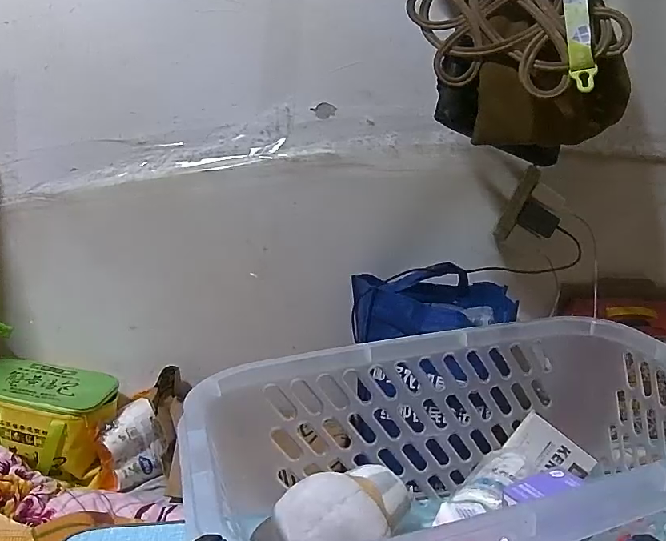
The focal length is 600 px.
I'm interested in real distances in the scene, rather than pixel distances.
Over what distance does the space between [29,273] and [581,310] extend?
1013 millimetres

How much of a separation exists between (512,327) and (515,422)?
6.8 centimetres

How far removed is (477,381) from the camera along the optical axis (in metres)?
0.368

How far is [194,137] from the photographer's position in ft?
3.198

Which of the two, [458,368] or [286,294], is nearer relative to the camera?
[458,368]

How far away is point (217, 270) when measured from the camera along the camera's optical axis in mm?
1015

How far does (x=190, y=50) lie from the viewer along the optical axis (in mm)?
944

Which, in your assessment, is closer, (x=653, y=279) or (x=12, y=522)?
(x=12, y=522)

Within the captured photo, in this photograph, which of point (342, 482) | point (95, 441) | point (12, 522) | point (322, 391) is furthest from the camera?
point (95, 441)

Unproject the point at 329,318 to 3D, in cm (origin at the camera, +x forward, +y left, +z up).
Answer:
(102.9, 0.6, -8.2)

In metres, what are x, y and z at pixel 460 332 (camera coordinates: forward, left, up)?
(0.364, -0.079, -0.038)

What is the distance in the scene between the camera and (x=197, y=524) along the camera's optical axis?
0.190 metres

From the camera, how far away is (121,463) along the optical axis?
3.103 feet

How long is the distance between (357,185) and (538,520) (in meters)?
0.838

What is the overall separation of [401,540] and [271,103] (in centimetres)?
87.9

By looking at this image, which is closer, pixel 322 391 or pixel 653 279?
pixel 322 391

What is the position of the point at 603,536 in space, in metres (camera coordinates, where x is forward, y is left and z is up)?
(0.205, -0.109, -0.105)

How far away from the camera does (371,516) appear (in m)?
0.296

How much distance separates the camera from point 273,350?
104.3cm

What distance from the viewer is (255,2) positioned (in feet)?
3.040

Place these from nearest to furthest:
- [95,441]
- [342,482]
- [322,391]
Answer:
[342,482] < [322,391] < [95,441]

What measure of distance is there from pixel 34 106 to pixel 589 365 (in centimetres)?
99.9

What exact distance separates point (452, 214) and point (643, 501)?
32.58 inches
